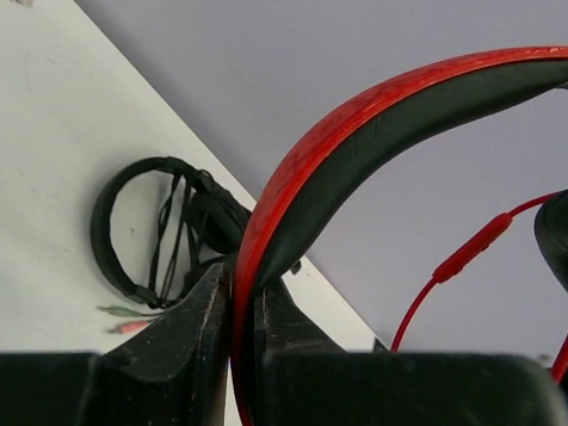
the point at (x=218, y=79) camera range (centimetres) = 55
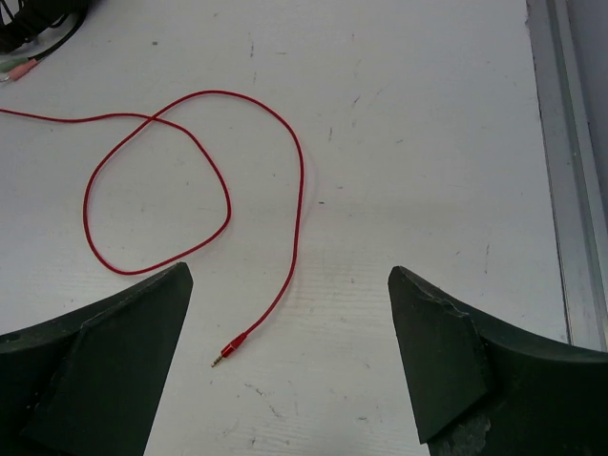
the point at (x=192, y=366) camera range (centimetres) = 30
